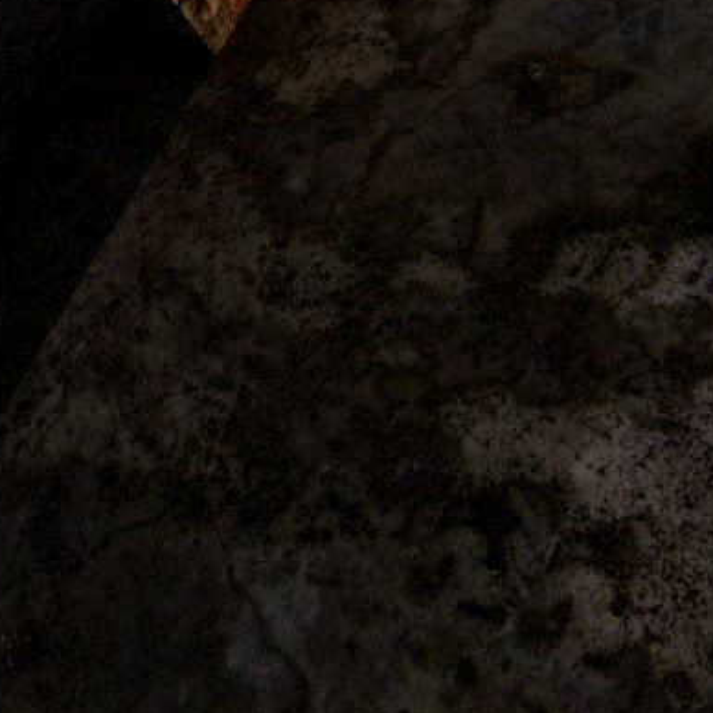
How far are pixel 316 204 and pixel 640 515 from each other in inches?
54.0

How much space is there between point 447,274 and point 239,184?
41.3 inches

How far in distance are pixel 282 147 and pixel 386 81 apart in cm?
48

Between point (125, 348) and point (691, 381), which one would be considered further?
point (125, 348)

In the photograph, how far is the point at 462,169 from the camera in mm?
1917

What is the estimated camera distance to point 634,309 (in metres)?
1.54

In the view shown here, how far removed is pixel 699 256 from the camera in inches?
60.4

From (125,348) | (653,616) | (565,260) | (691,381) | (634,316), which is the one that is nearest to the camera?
(653,616)

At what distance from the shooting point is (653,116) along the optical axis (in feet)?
5.66

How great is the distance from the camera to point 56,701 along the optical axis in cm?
175

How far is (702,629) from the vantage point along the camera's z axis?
49.9 inches

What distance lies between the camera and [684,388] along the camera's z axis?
1436 mm

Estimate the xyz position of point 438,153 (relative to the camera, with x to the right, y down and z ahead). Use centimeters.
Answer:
(26, -69, 198)

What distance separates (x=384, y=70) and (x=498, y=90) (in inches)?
20.0

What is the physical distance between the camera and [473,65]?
2.08 meters

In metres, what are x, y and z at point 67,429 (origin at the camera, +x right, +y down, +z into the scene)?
(-1.15, 0.28, 2.20)

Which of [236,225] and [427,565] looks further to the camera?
[236,225]

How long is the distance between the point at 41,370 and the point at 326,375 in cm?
142

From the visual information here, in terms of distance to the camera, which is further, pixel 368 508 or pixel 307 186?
pixel 307 186

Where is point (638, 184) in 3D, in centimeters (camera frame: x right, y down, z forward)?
(73, -47, 166)

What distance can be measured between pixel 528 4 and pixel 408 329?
128cm

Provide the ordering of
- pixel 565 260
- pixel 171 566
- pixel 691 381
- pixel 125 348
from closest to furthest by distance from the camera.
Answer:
1. pixel 691 381
2. pixel 565 260
3. pixel 171 566
4. pixel 125 348

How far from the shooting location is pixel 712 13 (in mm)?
1779
